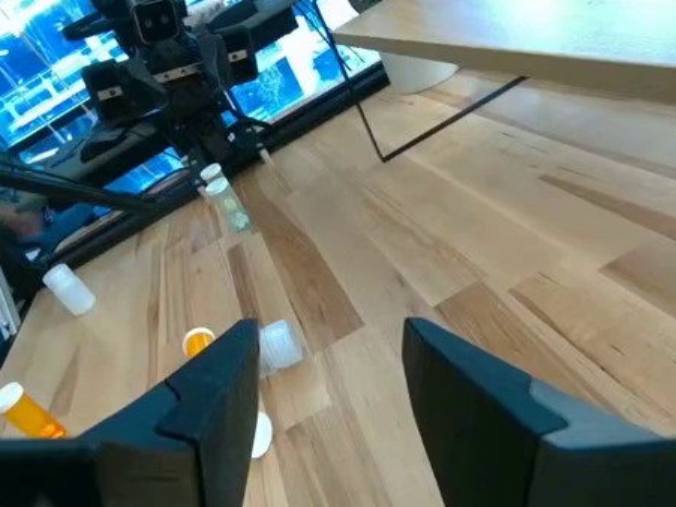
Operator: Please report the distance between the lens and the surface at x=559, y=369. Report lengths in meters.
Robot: 0.265 meters
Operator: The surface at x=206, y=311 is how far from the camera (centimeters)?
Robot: 45.5 centimeters
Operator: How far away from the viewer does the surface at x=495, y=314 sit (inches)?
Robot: 12.3 inches
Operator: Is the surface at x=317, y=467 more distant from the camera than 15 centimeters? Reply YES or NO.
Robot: YES
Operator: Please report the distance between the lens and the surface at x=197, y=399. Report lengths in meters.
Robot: 0.067 meters
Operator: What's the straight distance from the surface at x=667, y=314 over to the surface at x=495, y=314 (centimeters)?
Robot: 8.6 centimeters
